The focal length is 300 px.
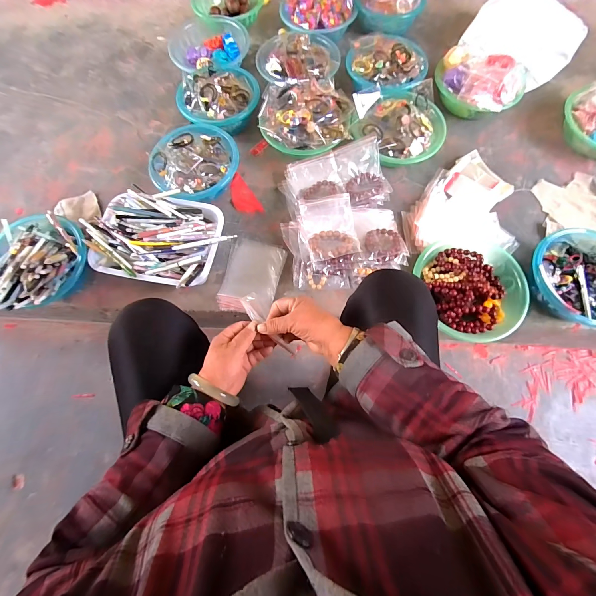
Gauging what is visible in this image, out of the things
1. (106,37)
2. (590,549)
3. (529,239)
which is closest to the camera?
(590,549)

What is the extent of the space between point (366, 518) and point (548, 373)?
0.908 metres

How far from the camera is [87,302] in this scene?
29.05 inches

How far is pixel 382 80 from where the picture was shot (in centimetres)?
83.4

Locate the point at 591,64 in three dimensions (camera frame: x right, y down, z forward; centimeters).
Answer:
(92.6, -73.6, 95.9)

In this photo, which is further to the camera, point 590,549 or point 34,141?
point 34,141

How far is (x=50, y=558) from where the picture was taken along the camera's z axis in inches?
10.88

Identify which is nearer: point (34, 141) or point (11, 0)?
point (34, 141)

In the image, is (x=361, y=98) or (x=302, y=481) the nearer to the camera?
(x=302, y=481)

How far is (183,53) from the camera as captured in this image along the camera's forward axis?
0.951 metres

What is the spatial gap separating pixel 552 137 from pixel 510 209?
34.3cm

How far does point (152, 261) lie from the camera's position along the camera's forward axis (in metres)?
0.679

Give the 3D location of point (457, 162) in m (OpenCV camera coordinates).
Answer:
(0.433, -0.368, 0.826)

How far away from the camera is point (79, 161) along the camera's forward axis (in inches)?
33.76

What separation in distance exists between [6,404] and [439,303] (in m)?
1.181

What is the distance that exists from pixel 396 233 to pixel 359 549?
63.5cm

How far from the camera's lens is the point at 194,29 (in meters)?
0.977

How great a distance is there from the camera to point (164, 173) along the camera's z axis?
2.478 feet

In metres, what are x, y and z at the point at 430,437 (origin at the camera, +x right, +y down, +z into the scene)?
(0.141, 0.148, 0.323)

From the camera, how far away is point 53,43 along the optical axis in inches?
41.73

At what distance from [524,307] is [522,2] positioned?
1.024 meters

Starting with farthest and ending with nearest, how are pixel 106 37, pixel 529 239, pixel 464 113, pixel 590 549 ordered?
pixel 106 37
pixel 464 113
pixel 529 239
pixel 590 549

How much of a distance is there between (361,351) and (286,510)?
202mm
